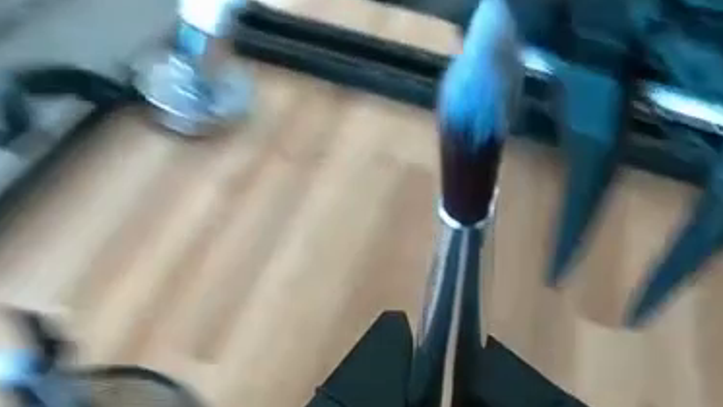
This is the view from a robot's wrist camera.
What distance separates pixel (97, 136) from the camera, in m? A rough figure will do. Roughly 0.52 metres.
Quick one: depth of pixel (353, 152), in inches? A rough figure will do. About 21 inches.
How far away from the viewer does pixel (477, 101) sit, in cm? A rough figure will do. It's roughly 6 centimetres from the lens.
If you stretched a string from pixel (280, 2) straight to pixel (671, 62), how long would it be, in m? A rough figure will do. About 0.54 metres.
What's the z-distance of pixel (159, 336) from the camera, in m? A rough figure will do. Somewhere near 0.39 metres.
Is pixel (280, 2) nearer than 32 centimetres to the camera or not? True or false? False.
